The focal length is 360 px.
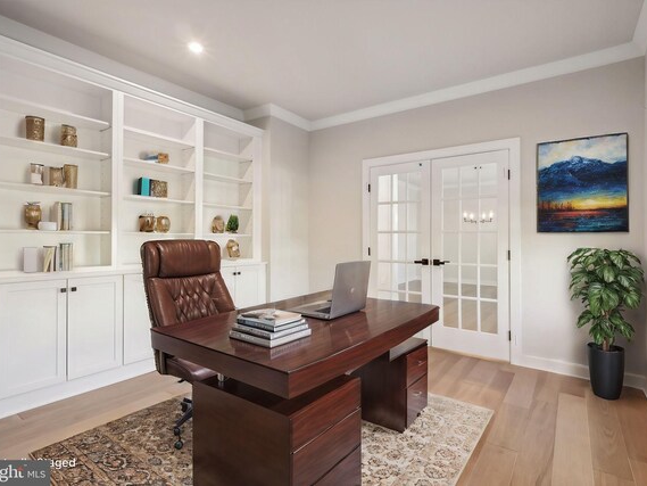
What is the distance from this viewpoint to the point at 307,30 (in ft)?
8.72

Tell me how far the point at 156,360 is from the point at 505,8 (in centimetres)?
309

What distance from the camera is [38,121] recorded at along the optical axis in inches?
106

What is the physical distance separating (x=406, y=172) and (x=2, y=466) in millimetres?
3724

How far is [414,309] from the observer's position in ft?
6.81

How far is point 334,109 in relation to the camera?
4.25 metres

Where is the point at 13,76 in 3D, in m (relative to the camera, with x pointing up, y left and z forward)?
(1.20, 2.25, 2.70)

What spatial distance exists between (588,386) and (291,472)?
2652 millimetres

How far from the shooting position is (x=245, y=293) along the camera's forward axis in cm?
390

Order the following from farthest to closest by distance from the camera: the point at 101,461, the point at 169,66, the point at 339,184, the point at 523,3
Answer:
the point at 339,184, the point at 169,66, the point at 523,3, the point at 101,461

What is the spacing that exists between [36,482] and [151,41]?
114 inches

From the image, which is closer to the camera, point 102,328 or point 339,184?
point 102,328

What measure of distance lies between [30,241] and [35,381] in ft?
3.31

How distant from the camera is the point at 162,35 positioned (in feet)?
9.08

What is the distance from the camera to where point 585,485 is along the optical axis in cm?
164

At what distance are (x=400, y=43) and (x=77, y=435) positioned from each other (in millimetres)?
3395

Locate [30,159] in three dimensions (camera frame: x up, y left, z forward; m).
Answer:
(0.62, 2.20, 2.79)

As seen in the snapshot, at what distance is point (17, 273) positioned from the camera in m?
2.55

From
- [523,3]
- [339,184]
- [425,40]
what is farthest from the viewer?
[339,184]

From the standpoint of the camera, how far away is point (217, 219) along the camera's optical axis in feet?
13.1

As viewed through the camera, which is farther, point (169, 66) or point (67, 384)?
point (169, 66)

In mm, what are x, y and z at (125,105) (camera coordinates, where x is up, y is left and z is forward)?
(1205, 1729, 3231)

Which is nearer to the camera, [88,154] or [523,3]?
[523,3]
